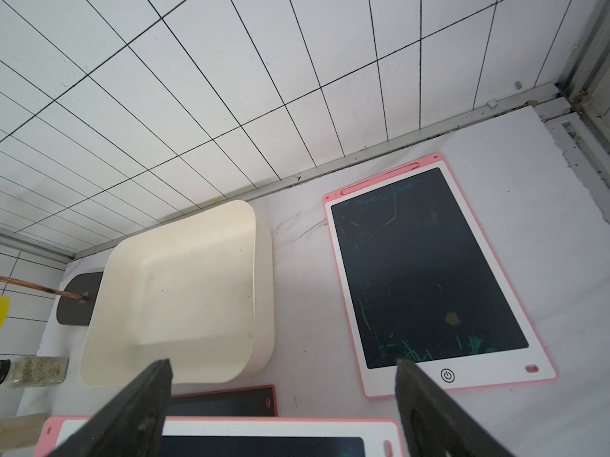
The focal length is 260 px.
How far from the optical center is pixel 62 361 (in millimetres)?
520

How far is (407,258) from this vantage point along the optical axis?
1.193 ft

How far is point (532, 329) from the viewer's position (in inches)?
11.53

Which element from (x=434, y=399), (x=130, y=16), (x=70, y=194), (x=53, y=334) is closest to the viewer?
(x=434, y=399)

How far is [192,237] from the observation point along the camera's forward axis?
1.623ft

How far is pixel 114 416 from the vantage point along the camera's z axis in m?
0.060

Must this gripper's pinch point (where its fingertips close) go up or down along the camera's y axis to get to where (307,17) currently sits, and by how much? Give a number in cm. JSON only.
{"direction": "up", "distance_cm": 27.4}

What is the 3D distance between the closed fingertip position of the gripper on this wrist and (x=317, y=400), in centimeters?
28.9

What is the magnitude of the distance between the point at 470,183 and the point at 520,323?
171mm

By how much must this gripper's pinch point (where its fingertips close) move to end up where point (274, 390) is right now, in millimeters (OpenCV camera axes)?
(-36, 162, 262)

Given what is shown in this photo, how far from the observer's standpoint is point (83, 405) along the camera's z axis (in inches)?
18.60

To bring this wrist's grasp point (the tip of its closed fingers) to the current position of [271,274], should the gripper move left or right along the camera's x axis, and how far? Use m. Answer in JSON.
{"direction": "left", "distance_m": 0.048}

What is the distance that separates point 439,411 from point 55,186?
2.279 ft

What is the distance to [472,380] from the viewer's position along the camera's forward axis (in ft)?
0.960

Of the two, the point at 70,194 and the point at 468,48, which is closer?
the point at 468,48

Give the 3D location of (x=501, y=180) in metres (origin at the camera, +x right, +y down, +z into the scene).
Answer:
(0.255, -0.059, 0.361)

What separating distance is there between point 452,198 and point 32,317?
1000mm

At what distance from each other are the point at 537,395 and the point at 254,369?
30.4 cm

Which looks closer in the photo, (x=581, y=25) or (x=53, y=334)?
(x=581, y=25)

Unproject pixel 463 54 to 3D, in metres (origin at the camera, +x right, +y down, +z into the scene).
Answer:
(0.201, -0.210, 0.350)

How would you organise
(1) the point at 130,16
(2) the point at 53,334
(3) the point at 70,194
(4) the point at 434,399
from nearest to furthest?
1. (4) the point at 434,399
2. (1) the point at 130,16
3. (3) the point at 70,194
4. (2) the point at 53,334

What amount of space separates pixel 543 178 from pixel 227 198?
51.5 centimetres

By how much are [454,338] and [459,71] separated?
12.85 inches

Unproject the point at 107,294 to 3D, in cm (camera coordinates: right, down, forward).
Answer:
(-39.1, 12.3, 47.2)

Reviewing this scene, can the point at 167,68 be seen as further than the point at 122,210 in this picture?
No

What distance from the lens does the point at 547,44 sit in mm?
353

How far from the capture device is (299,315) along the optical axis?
0.387 meters
